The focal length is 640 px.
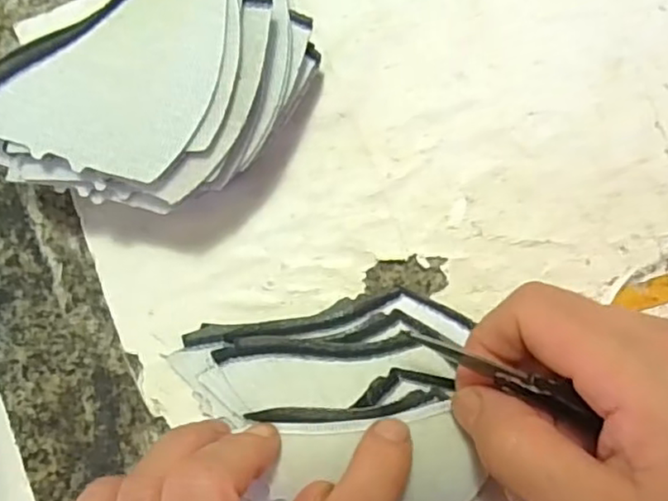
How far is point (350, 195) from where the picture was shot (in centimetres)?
25.2

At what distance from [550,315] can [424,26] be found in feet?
0.42

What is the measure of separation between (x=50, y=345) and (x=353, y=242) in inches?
5.00

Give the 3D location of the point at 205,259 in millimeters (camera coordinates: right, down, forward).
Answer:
(-51, 4, 250)

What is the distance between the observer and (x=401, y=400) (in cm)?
23.0

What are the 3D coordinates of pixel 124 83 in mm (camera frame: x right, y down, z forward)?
(-68, -53, 205)

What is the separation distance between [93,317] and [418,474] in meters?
0.14

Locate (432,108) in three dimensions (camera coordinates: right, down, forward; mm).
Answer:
(37, -54, 255)

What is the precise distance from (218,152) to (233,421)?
0.326 ft

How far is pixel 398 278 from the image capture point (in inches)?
9.84

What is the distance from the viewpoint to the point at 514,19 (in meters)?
0.26

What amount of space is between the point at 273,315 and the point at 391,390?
0.05 m

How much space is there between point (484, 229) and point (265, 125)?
93mm

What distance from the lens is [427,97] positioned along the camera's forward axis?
25.5 cm

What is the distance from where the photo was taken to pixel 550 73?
10.12 inches

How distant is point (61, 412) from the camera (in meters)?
0.24

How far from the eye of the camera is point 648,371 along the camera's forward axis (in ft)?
0.57

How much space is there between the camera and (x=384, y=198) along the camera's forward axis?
0.827 feet
